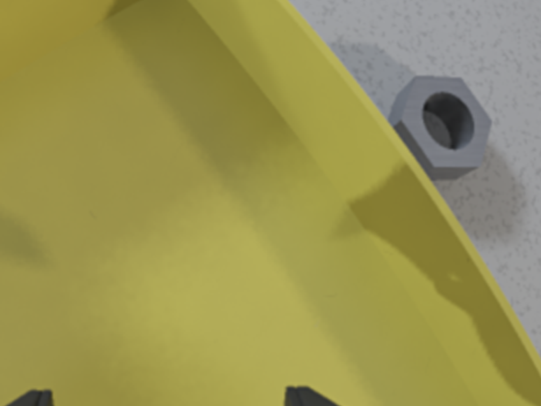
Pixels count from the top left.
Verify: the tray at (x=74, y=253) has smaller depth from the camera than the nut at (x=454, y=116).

yes

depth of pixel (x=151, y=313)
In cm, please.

Somewhere near 15.9 centimeters.

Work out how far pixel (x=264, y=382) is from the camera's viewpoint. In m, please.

It's about 0.162 meters away.

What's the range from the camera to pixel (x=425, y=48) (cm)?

Its depth is about 20.7 centimeters.

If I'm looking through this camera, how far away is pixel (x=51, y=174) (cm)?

16.2 centimeters.

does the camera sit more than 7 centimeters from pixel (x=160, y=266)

yes

